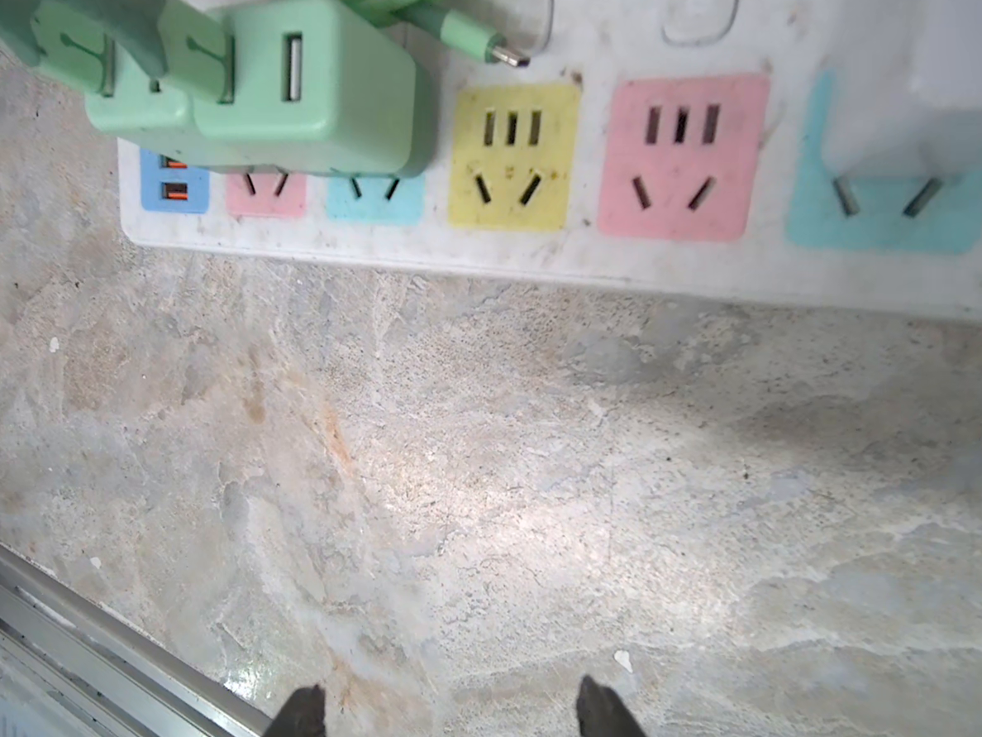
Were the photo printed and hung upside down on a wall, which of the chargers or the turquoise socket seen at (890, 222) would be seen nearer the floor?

the chargers

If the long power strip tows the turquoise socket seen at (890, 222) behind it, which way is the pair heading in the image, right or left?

left

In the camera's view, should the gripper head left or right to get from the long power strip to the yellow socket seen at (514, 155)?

left

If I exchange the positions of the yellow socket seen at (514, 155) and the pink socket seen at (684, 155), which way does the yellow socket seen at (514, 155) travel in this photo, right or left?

right

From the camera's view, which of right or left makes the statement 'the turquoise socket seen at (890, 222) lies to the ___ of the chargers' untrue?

left

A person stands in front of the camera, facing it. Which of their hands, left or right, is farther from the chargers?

left

